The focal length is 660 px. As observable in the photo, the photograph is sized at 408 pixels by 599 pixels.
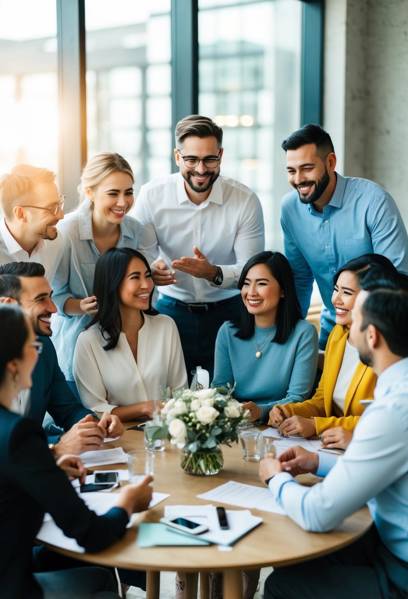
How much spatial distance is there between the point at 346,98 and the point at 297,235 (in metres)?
2.47

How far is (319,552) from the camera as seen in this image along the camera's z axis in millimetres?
1585

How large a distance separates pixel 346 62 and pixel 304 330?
11.3 ft

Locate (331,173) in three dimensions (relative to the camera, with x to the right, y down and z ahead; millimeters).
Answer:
(652, -640, 3363)

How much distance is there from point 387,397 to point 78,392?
58.7 inches

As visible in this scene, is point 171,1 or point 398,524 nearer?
point 398,524

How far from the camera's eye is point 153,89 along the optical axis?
4438mm

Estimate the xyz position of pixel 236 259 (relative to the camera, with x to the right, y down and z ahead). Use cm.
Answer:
(18, -22, 359)

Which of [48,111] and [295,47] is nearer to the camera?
[48,111]

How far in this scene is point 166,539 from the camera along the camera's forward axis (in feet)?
5.30

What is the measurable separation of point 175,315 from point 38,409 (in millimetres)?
1302

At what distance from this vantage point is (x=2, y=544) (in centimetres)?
155

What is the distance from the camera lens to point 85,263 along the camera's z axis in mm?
3162

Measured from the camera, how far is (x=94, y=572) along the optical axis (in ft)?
6.25

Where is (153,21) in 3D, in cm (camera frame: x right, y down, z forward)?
(-33, -184, 437)

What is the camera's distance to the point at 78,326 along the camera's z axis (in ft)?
10.4

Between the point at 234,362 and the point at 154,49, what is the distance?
2481mm

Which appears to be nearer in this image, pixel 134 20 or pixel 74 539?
pixel 74 539

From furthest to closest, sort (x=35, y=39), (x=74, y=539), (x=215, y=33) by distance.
(x=215, y=33), (x=35, y=39), (x=74, y=539)

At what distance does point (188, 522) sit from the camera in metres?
1.69

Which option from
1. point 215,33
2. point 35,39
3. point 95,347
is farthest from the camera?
point 215,33

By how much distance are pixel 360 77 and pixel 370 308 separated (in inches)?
178

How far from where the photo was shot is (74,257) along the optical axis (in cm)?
313
